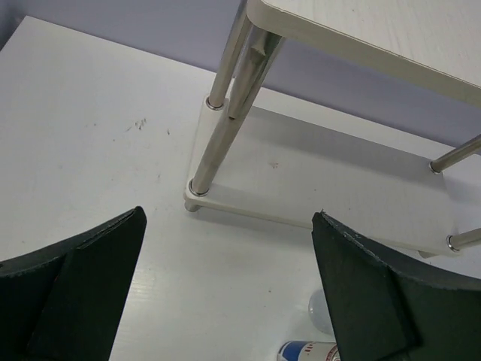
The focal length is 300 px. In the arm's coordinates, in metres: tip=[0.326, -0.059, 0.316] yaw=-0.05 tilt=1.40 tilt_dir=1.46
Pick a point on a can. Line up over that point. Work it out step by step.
Can: at (293, 350)
Going straight down, the gripper lands at: (165, 297)
Gap right in the picture: about 0.169 m
Gap up in the picture: about -0.062 m
Picture right, in the arm's axes = (cos(yaw), sin(yaw)) = (cos(-0.05), sin(-0.05)) = (0.999, -0.050)
Picture up, in the arm's axes = (-sin(yaw), cos(yaw)) = (0.050, 0.999)
Move = gap right * picture right + gap up * picture up = 0.169 * (0.999, -0.050) + (-0.062) * (0.050, 0.999) = (0.166, -0.070) m
Target = tip + move = (0.326, -0.059) + (0.166, -0.070) = (0.492, -0.129) m
Distance to move = sqrt(0.166^2 + (-0.070)^2) = 0.180 m
Already lined up (within 0.02 m)? 0.180 >= 0.02, so no
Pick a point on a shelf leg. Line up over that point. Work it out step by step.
Shelf leg: at (264, 45)
Going straight down, the gripper lands at: (165, 297)
Gap right in the picture: about 0.017 m
Gap up in the picture: about 0.120 m
Picture right, in the arm's axes = (cos(yaw), sin(yaw)) = (cos(-0.05), sin(-0.05)) = (0.999, -0.050)
Picture up, in the arm's axes = (-sin(yaw), cos(yaw)) = (0.050, 0.999)
Move = gap right * picture right + gap up * picture up = 0.017 * (0.999, -0.050) + 0.120 * (0.050, 0.999) = (0.023, 0.119) m
Target = tip + move = (0.326, -0.059) + (0.023, 0.119) = (0.349, 0.060) m
Distance to move = sqrt(0.023^2 + 0.119^2) = 0.121 m
Already lined up (within 0.02 m)? 0.121 >= 0.02, so no
